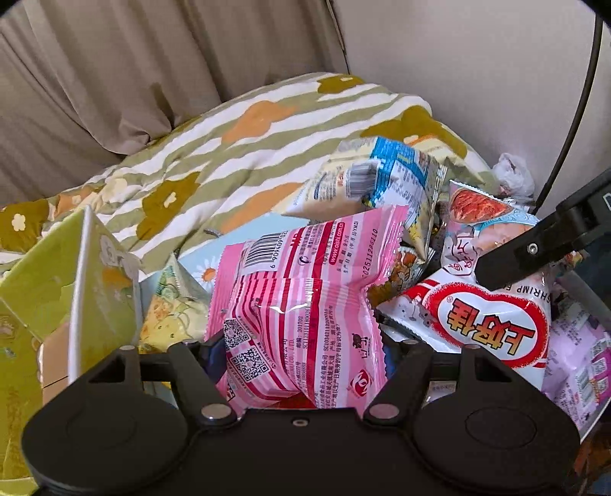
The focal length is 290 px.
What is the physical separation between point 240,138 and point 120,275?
2.268 feet

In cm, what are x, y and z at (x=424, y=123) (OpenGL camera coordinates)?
(33.2, 38.6, -64.4)

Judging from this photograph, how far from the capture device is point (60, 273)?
292 millimetres

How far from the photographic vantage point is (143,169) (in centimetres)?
90.7

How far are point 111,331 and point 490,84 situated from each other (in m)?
0.993

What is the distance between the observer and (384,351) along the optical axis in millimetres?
110

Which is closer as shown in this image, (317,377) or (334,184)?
(317,377)

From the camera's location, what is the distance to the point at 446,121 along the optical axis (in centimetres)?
83.1

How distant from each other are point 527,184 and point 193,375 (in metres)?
0.906

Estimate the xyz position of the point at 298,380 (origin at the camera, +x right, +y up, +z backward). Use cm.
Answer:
(-0.1, -4.6, -10.9)

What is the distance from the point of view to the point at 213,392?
6.9 centimetres

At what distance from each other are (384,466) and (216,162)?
0.842 metres

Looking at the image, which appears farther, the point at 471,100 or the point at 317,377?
the point at 471,100

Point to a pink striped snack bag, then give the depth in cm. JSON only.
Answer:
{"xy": [302, 301], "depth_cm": 11.0}

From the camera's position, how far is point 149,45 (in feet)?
2.529

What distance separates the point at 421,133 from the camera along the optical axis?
63.7 cm

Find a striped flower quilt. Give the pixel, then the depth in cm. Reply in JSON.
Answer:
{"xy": [229, 145], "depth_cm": 82.1}

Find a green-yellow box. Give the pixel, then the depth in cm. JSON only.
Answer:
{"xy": [88, 290], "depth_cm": 19.8}

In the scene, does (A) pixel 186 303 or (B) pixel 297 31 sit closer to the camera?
(A) pixel 186 303

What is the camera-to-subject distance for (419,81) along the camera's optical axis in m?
0.826
